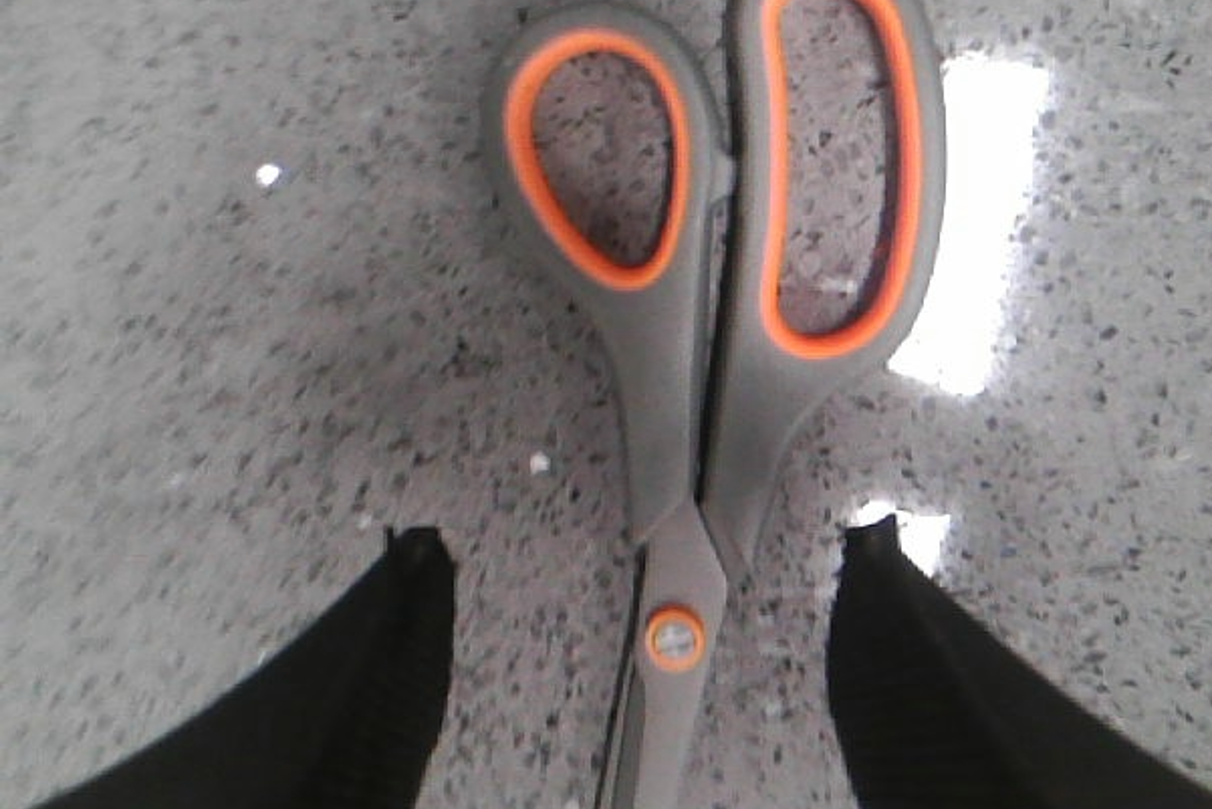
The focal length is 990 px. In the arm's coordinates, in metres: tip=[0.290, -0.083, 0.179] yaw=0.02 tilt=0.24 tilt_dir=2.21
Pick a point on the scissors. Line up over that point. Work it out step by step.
Scissors: pixel (706, 426)
Spot straight below the gripper: (683, 459)
Offset right in the picture ≈ 0.003 m
Offset up in the picture ≈ 0.006 m
Picture right, in the arm's axes = (cos(yaw), sin(yaw)) = (cos(0.02), sin(0.02)) = (1.000, 0.020)
Picture up, in the arm's axes = (-sin(yaw), cos(yaw)) = (-0.020, 1.000)
Move = offset right × picture right + offset up × picture up = 0.003 × (1.000, 0.020) + 0.006 × (-0.020, 1.000) = (0.003, 0.006) m
New position = tip + move = (0.290, -0.083) + (0.003, 0.006) = (0.293, -0.077) m
Distance to move = √(0.003² + 0.006²) = 0.007 m
Lined up already (within 0.02 m)? 0.007 < 0.02, so yes
